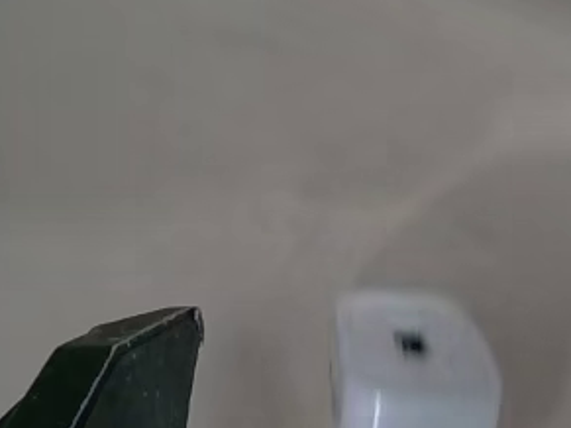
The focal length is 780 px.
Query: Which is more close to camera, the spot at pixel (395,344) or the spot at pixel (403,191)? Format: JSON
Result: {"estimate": "spot at pixel (395,344)"}
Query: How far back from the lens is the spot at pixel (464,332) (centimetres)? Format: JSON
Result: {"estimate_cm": 12.1}
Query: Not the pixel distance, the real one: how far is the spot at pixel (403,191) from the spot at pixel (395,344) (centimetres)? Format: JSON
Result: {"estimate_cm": 3.7}
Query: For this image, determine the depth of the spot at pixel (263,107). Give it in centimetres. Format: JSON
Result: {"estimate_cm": 13.1}
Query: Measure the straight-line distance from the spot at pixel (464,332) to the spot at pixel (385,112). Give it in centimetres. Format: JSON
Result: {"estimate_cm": 4.0}
